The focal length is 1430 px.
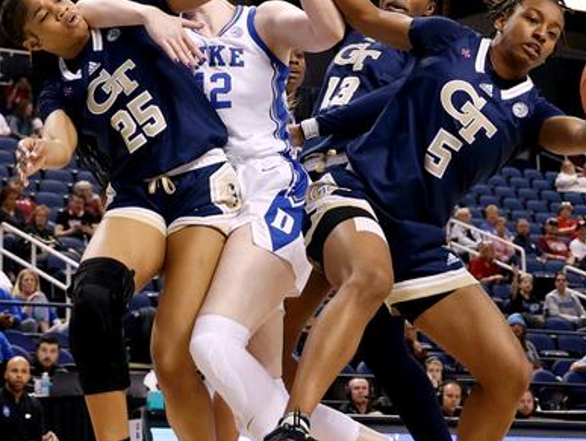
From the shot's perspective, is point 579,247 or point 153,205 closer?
point 153,205

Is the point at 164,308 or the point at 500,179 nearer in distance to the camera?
the point at 164,308

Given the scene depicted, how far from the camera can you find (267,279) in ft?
15.8

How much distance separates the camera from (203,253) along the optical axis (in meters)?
4.82

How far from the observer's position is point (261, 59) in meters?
5.11

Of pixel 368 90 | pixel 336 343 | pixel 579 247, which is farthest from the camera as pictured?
pixel 579 247

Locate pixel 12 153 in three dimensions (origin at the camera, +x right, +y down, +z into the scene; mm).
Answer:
(-3243, -771, 16474)

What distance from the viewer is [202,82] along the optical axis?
16.6 feet

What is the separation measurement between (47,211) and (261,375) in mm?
10944

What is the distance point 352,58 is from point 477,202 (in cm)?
1410

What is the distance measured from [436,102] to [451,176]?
0.28 metres

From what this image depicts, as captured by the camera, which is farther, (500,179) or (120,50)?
(500,179)

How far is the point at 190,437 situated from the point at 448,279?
107cm

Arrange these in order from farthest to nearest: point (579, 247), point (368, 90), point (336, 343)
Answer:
point (579, 247)
point (368, 90)
point (336, 343)

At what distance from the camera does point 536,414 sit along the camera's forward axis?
39.5 feet

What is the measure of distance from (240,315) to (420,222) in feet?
2.93

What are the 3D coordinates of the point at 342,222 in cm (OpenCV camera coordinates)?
(17, 1, 494)

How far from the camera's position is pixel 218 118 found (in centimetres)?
505

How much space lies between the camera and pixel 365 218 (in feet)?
16.3

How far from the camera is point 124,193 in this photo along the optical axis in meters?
4.97

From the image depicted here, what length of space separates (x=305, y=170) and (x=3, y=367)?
6035 millimetres

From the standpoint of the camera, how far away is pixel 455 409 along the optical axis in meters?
11.2

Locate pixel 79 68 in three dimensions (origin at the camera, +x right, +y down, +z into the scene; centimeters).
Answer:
(-76, -54, 506)
